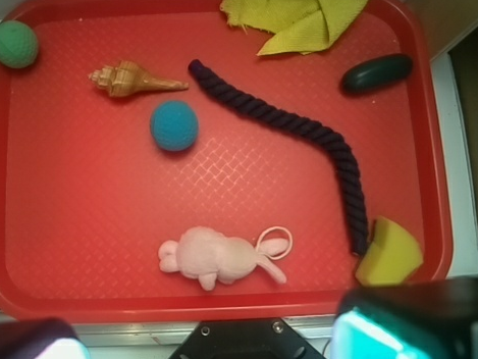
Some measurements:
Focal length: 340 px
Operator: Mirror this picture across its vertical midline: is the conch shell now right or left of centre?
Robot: right
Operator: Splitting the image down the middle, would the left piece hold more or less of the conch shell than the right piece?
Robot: more
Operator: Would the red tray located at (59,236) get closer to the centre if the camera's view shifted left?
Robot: yes
